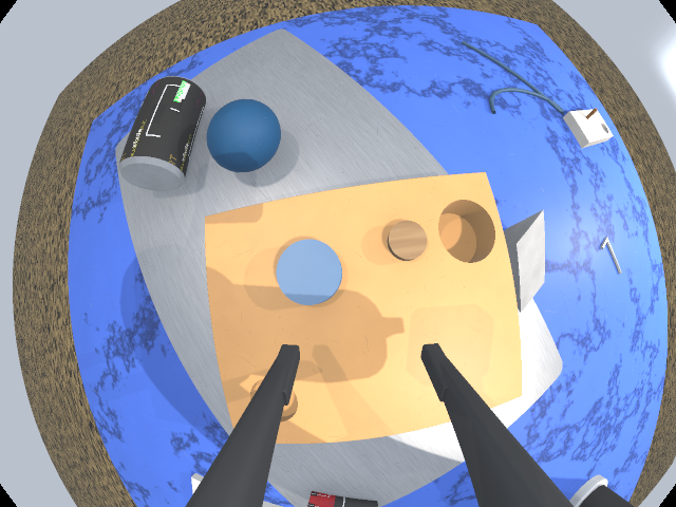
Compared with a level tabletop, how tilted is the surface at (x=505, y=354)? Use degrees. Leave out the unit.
0

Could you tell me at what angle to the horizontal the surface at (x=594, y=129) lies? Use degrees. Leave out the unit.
0

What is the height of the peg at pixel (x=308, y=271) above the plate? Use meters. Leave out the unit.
0.010

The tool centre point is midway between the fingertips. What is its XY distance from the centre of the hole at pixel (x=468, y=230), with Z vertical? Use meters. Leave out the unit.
0.098

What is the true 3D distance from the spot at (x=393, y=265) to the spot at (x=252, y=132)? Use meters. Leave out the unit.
0.141

